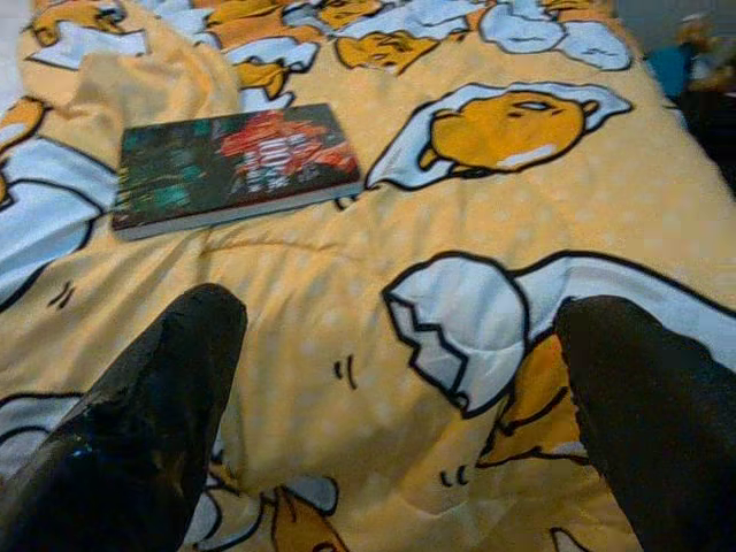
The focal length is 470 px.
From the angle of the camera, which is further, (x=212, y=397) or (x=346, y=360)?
(x=346, y=360)

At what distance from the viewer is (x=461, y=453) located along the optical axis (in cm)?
33.8

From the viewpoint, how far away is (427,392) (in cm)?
32.4

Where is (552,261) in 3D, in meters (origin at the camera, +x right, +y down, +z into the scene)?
(0.130, -0.009, 0.329)

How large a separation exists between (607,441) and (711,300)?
0.293 metres

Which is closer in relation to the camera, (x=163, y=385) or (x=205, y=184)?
(x=163, y=385)

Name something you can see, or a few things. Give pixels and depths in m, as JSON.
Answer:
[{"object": "book", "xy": [236, 166], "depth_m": 0.400}]

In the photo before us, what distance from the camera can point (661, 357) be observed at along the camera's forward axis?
74 millimetres

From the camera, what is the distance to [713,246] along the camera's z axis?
336mm

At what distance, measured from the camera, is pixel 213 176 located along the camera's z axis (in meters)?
0.391

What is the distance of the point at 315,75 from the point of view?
528 mm

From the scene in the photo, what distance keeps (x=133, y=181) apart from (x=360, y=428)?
27.2cm

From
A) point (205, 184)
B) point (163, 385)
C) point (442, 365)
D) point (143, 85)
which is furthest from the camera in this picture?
point (143, 85)

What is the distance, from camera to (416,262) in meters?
0.338

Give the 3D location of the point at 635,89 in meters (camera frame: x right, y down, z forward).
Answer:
(0.271, -0.188, 0.471)

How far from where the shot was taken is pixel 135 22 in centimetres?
56.6

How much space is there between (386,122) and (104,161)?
0.831 feet

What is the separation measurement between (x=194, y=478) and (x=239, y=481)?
346 millimetres
